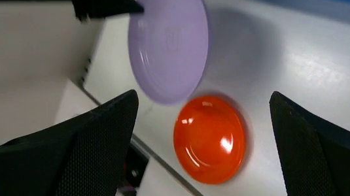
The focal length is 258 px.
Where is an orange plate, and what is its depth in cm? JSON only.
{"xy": [208, 138], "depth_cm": 45.6}
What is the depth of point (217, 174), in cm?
43.2
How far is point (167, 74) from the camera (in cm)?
39.9
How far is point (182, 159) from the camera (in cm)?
47.3
